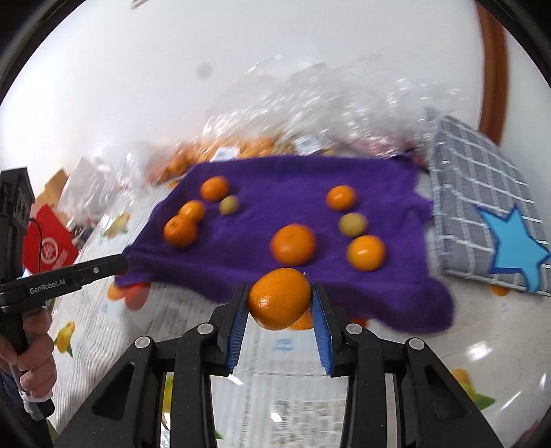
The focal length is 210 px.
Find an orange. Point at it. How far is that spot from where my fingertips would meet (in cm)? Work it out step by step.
Where the fingertips would meet: at (281, 293), depth ≈ 12.9 cm
Orange: at (280, 297), depth ≈ 10.6 cm
Forward = object depth − fingertip depth = 10.6 − 12.9 = -2.3 cm
Right of the fingertips ≈ -0.1 cm
Down from the fingertips ≈ -0.4 cm
Straight-line distance = √(forward² + right² + down²) = √((-2.3)² + (-0.1)² + (-0.4)²) = 2.3 cm
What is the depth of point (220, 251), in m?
0.242
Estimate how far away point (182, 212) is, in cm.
27.0
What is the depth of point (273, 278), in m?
0.114
